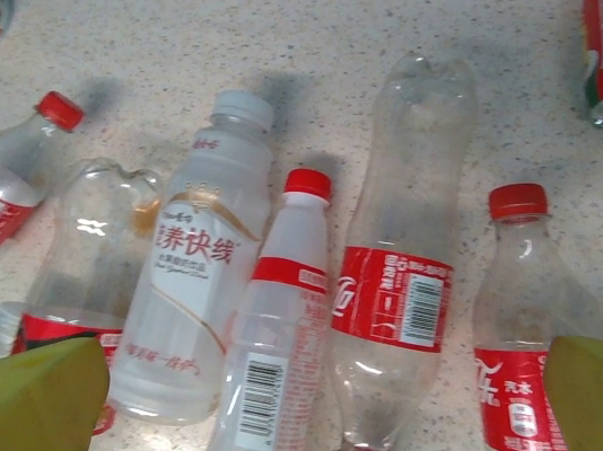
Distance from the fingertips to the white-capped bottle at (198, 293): 17 cm.
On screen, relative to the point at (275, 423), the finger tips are higher.
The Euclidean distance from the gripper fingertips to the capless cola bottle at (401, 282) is 13 cm.
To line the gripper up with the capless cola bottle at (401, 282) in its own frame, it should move 4 cm to the right and 6 cm down.
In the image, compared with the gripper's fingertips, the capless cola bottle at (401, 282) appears higher.
